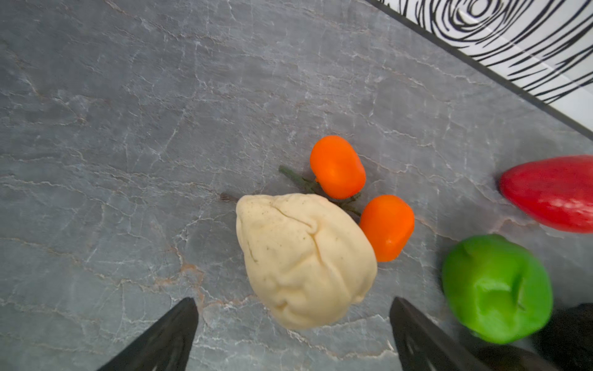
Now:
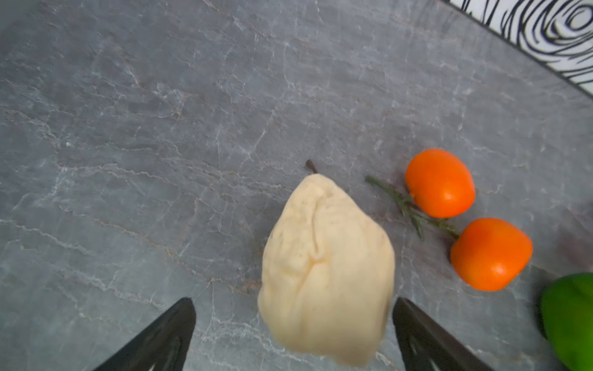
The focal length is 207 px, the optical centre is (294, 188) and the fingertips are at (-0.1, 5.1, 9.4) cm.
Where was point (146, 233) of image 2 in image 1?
[49, 243]
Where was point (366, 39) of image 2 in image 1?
[279, 34]
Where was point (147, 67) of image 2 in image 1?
[46, 74]
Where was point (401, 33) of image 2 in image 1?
[315, 27]
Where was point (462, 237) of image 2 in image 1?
[363, 215]
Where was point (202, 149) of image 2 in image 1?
[109, 153]
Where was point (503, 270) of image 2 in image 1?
[392, 241]
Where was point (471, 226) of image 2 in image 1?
[369, 205]
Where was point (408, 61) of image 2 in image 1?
[321, 54]
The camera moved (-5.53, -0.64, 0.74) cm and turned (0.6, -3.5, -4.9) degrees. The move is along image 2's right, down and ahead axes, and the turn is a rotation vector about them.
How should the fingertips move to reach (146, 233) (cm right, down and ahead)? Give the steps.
In image 1: (49, 243)
Lens distortion: small
With the camera's turn undone = (49, 243) rotated by (-0.6, 3.5, 4.9) degrees = (73, 222)
Disparity in x = 73 - 146 = -73 px
Pixels from centre = 73 - 294 = -221 px
Depth = (focal length × move right - pixels from centre × move ahead) / disparity = (207 × (-5.53) - (-221) × 0.74) / (-73) = (-1144.71 - (-163.54)) / (-73) = -981.17 / (-73) = 13.4 cm
Right of the camera ≈ -9.6 cm
Down from the camera ≈ 2.7 cm
From the fingertips = (right, down, depth) - fingertips = (-9.6, 2.7, 13.4) - (-0.1, 5.1, 9.4) = (-9.5, -2.4, 4.0) cm
If I closed now, would that point be between the fingertips? no
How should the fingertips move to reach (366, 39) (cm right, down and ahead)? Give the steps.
In image 1: (279, 34)
Lens distortion: small
With the camera's turn undone = (279, 34) rotated by (-0.6, 3.5, 4.9) degrees = (305, 37)
Disparity in x = 305 - 366 = -61 px
Pixels from centre = 305 - 294 = 11 px
Depth = (focal length × move right - pixels from centre × move ahead) / disparity = (207 × (-5.53) - 11 × 0.74) / (-61) = (-1144.71 - 8.14) / (-61) = -1152.85 / (-61) = 18.9 cm
Right of the camera ≈ 6.5 cm
Down from the camera ≈ -12.8 cm
From the fingertips = (right, down, depth) - fingertips = (6.5, -12.8, 18.9) - (-0.1, 5.1, 9.4) = (6.6, -17.9, 9.5) cm
If I closed now, would that point be between the fingertips? no
